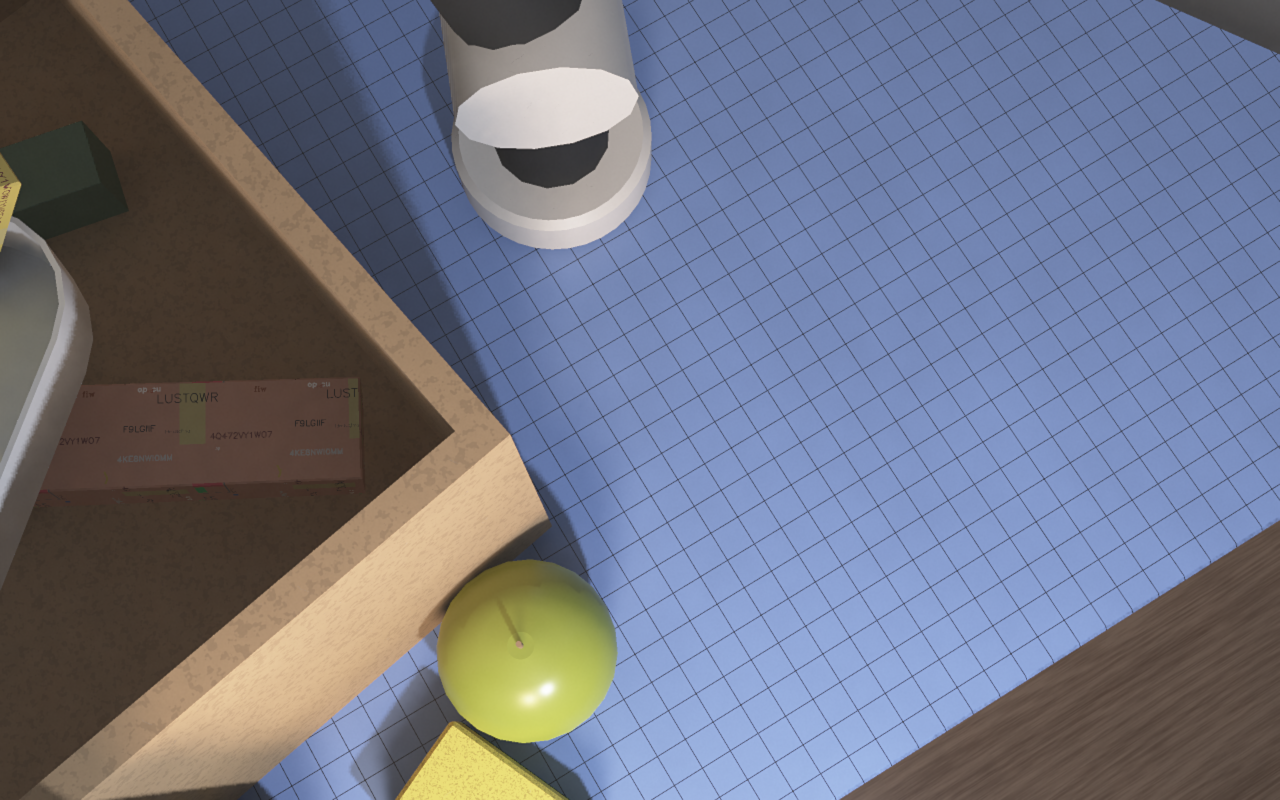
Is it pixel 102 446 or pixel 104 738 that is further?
pixel 102 446

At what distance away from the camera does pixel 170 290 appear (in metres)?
0.72

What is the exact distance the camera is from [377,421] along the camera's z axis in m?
0.71

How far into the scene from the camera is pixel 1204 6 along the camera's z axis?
0.39 metres

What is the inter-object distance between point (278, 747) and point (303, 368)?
0.600 feet

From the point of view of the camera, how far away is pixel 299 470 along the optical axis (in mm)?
610

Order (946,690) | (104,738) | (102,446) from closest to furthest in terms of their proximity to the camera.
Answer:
(104,738) → (102,446) → (946,690)

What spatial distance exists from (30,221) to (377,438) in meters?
0.20

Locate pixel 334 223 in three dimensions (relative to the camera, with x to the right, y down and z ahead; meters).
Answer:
(-0.153, -0.089, 0.736)

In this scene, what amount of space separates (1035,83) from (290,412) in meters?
0.41

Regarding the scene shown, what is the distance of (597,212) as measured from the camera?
70.1cm

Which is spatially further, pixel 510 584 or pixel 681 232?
pixel 681 232

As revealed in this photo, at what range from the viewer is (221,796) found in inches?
25.11

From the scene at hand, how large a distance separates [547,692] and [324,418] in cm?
14.8

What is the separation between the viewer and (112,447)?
601 mm

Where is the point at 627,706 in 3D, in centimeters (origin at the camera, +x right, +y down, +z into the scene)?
(-0.6, 14.3, 68.2)

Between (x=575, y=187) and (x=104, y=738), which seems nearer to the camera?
(x=104, y=738)

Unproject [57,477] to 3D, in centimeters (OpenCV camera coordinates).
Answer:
(-23.6, 3.1, 59.5)

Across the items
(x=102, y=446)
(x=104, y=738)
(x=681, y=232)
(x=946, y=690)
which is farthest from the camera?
(x=681, y=232)

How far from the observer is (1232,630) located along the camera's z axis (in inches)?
52.15

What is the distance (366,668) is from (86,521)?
165mm

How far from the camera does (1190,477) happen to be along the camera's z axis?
70.5 centimetres

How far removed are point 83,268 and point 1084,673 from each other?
37.34 inches
